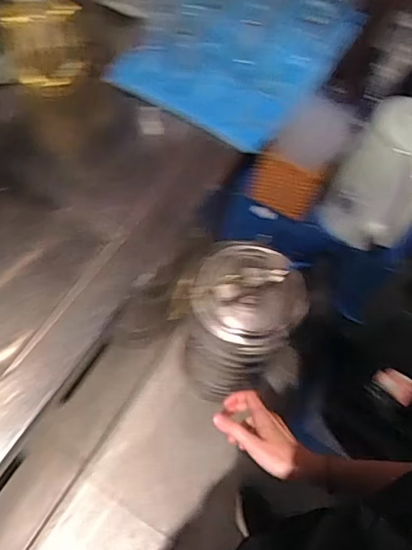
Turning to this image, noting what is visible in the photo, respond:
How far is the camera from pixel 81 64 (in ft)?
3.064

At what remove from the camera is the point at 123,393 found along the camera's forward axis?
1369mm

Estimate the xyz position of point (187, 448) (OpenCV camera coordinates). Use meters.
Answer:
(-0.055, 0.497, 1.378)

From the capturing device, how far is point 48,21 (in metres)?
0.812

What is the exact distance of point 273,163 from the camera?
90.9 centimetres

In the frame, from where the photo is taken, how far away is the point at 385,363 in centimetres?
127.6

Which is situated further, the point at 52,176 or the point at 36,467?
the point at 36,467

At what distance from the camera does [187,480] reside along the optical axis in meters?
1.349

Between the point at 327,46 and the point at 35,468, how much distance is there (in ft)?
3.974

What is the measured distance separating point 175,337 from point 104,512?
51.4 cm

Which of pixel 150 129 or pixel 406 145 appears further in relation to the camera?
pixel 150 129

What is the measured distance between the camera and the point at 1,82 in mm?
893

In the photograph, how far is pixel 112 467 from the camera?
1.316m

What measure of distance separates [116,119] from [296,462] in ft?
3.001

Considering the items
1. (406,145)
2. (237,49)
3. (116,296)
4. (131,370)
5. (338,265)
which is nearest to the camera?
(116,296)

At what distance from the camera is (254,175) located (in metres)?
0.954

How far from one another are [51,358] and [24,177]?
1.100ft

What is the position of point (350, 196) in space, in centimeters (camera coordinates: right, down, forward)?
(26.9, -14.7, 92.1)

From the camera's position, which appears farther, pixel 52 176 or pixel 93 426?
pixel 93 426

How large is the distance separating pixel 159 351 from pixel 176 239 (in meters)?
0.530

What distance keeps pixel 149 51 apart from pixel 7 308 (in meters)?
0.531

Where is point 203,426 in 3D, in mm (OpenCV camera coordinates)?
(-8, 441, 1404)

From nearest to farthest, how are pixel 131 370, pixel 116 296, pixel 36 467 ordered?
1. pixel 116 296
2. pixel 36 467
3. pixel 131 370
